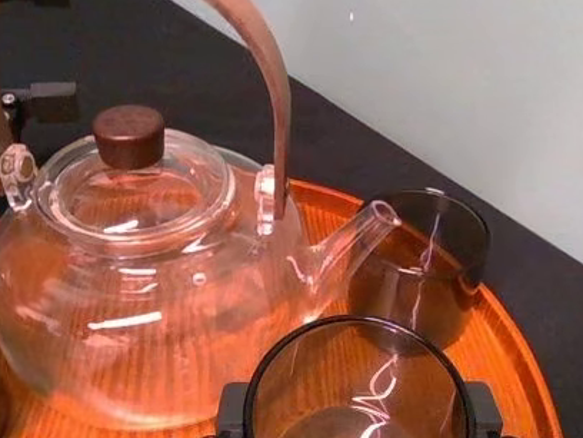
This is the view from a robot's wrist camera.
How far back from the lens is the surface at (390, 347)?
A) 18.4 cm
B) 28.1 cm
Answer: A
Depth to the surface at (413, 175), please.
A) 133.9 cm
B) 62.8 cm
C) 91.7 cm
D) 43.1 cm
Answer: D
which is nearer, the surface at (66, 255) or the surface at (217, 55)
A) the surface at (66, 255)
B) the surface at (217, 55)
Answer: A
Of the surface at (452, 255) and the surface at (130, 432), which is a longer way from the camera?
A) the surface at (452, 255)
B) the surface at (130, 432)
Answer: A
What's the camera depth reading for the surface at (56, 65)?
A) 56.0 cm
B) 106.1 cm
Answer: A
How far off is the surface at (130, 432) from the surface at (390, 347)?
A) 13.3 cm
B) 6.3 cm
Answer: A
